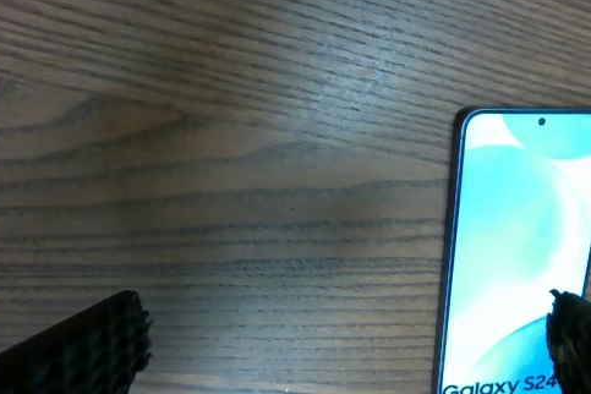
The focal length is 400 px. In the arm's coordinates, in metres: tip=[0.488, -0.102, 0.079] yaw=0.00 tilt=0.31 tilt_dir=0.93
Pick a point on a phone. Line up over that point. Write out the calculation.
Phone: at (530, 153)
Spot straight below the gripper: (300, 212)
Gap right in the picture ≈ 0.100 m
Gap up in the picture ≈ 0.026 m
Picture right, in the arm's axes = (cos(yaw), sin(yaw)) = (cos(0.00), sin(0.00)) = (1.000, 0.000)
Picture up, in the arm's axes = (-sin(yaw), cos(yaw)) = (0.000, 1.000)
Move = gap right × picture right + gap up × picture up = 0.100 × (1.000, 0.000) + 0.026 × (0.000, 1.000) = (0.100, 0.026) m
Target = tip + move = (0.488, -0.102) + (0.100, 0.026) = (0.588, -0.076) m
Length of the move = √(0.100² + 0.026²) = 0.103 m
Already lined up (within 0.02 m)? 0.103 ≥ 0.02, so no
